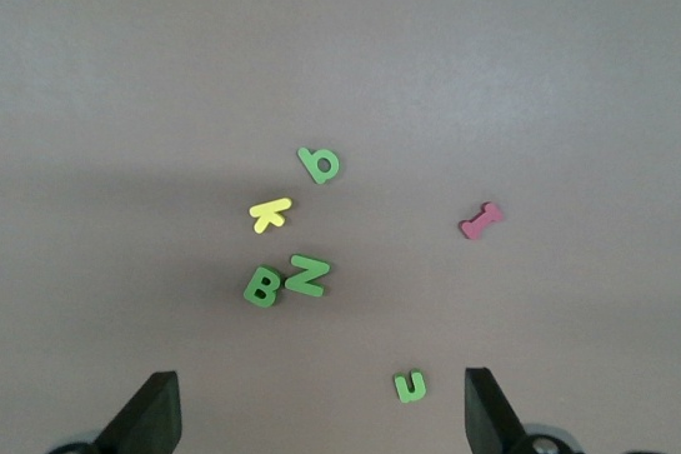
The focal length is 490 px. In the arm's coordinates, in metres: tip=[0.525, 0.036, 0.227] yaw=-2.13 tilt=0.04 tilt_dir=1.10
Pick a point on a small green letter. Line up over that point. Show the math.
Small green letter: at (261, 289)
Where the gripper would land: (350, 240)
Error right in the picture: about -0.073 m
Error up in the picture: about -0.038 m
Picture right, in the arm's axes = (cos(yaw), sin(yaw)) = (cos(-2.13), sin(-2.13)) = (-0.531, -0.848)
Picture up, in the arm's axes = (-sin(yaw), cos(yaw)) = (0.848, -0.531)
Move = error right * picture right + error up * picture up = -0.073 * (-0.531, -0.848) + (-0.038) * (0.848, -0.531) = (0.007, 0.082) m
Goal = tip + move = (0.525, 0.036) + (0.007, 0.082) = (0.532, 0.118) m
Distance to move = sqrt(0.007^2 + 0.082^2) = 0.082 m
Lined up to begin with (within 0.02 m)? 0.082 >= 0.02, so no
